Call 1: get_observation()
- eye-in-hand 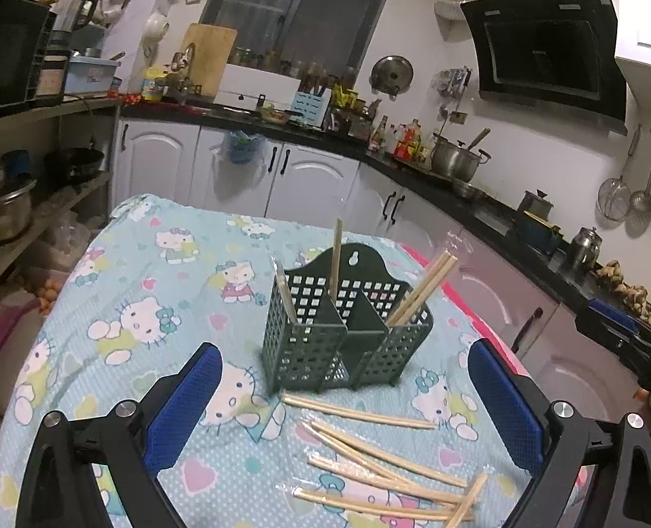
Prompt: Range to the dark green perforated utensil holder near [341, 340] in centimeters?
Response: 29 centimetres.

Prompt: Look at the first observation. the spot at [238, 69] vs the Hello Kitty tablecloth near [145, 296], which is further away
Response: The spot at [238, 69].

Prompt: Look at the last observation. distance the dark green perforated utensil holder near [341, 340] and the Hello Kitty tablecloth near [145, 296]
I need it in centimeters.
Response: 28 centimetres.

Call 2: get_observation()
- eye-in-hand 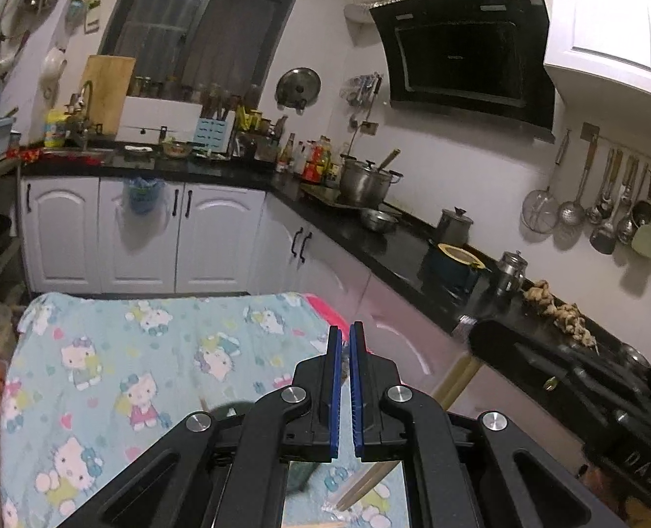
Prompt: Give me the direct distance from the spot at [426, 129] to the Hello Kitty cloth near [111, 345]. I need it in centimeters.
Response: 150 centimetres.

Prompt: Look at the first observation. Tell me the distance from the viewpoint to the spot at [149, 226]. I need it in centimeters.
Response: 53 centimetres.

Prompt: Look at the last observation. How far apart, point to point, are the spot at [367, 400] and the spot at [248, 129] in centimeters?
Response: 186 centimetres.

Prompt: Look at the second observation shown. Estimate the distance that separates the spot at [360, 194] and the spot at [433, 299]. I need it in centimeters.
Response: 71 centimetres.

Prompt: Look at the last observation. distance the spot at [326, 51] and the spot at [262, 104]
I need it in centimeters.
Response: 60 centimetres.

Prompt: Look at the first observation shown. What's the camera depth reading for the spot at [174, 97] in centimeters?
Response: 139 centimetres.

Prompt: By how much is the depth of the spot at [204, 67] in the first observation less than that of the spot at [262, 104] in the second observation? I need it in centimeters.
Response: 27 centimetres.

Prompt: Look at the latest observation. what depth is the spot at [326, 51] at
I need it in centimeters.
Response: 169 centimetres.

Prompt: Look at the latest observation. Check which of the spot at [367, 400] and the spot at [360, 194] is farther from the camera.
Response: The spot at [360, 194].

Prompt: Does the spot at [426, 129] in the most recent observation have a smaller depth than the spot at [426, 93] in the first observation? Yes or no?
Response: Yes.

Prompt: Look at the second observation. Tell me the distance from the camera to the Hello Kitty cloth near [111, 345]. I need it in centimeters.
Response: 46 centimetres.

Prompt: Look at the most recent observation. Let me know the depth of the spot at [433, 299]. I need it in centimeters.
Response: 66 centimetres.

